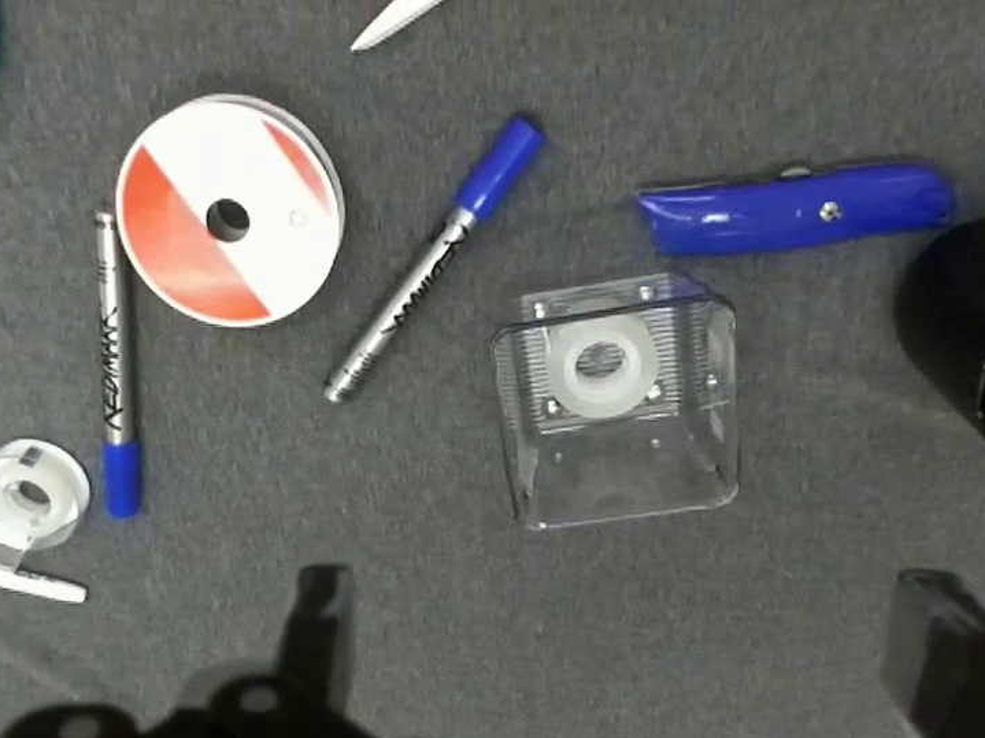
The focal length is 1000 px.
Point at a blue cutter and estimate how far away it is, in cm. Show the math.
Location: (798, 212)
Edges: (651, 229), (951, 185)
Apparent span = sqrt((951 - 651)^2 + (229 - 185)^2) = 303 px
Actual span: about 13.4 cm
Distance = focal length * actual span / apparent span = 1000 * 13.4 / 303 = 44.2 cm
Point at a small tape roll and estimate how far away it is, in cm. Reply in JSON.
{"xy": [34, 494], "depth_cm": 57.1}
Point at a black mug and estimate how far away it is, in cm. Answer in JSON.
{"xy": [963, 329], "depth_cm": 42.1}
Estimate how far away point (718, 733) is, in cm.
64.7
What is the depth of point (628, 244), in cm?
48.6
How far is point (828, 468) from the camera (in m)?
0.546
